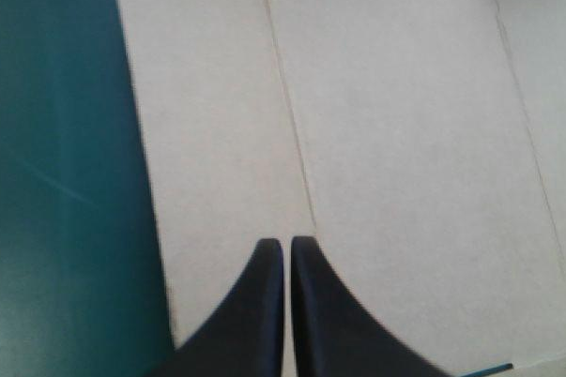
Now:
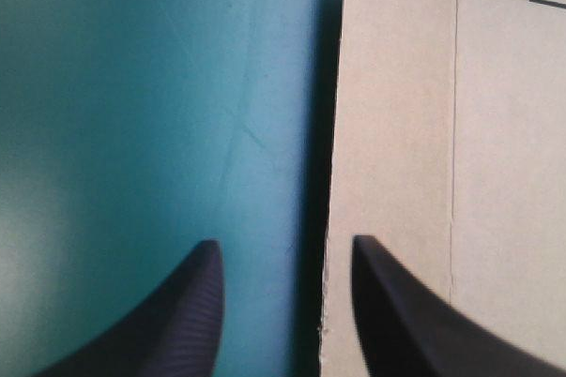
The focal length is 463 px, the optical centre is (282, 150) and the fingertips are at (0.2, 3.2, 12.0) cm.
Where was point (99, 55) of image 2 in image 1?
out of view
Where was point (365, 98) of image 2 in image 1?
[180, 136]
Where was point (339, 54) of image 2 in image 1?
[137, 100]
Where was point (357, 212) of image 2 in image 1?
[197, 253]
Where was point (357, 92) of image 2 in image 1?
[168, 132]
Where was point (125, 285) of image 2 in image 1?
out of view
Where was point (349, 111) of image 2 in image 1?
[163, 154]
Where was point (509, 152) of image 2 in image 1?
[358, 143]
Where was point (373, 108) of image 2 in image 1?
[192, 143]
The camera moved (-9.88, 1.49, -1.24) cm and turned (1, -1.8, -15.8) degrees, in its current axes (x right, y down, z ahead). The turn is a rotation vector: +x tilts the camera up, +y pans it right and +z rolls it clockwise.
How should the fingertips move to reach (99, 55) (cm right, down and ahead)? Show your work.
Same point in image 1: out of view, so can't triangulate
Depth by eye ≈ 27.7 cm
Right of the camera = (x - centre x) × depth / focal length = (99 - 282) × 27.7 / 463 = -10.9 cm
Down from the camera = (y - centre y) × depth / focal length = (55 - 150) × 27.7 / 463 = -5.7 cm
From the fingertips = (right, down, depth) - fingertips = (-10.9, -5.7, 27.7) - (0.2, 3.2, 12.0) = (-11.1, -8.9, 15.7) cm
Would closing now pinch that exact spot? no
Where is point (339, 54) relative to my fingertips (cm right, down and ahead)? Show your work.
Same point in image 1: (137, 100)
Lens distortion: small
Without the rotation = (137, 100) rotated by (-1, 1.8, 15.8) degrees = (171, 73)
Shift in x = 171 - 339 = -168 px
Pixels from centre = 171 - 282 = -111 px
Depth = (focal length × move right - pixels from centre × move ahead) / shift = (463 × (-9.88) - (-111) × (-1.24)) / (-168) = (-4574.44 - 137.64) / (-168) = -4712.08 / (-168) = 28.0 cm
Right of the camera = (x - centre x) × depth / focal length = (339 - 282) × 28.0 / 463 = 3.4 cm
Down from the camera = (y - centre y) × depth / focal length = (54 - 150) × 28.0 / 463 = -5.8 cm
From the fingertips = (right, down, depth) - fingertips = (3.4, -5.8, 28.0) - (0.2, 3.2, 12.0) = (3.2, -9.0, 16.0) cm
Would closing now pinch that exact spot? no
